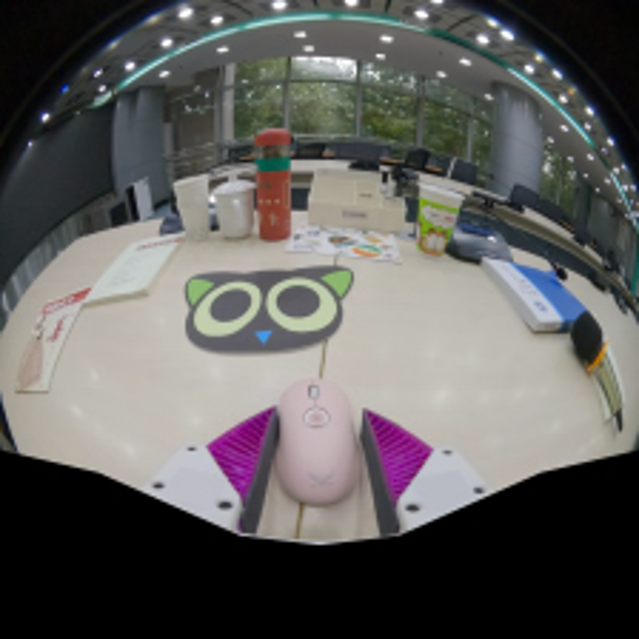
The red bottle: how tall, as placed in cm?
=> 20.2
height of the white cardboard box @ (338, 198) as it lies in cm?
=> 9.9
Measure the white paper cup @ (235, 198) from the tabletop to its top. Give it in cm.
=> 11.0
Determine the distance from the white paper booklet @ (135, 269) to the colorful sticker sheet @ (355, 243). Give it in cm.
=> 43.4
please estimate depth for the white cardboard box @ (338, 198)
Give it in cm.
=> 53.8
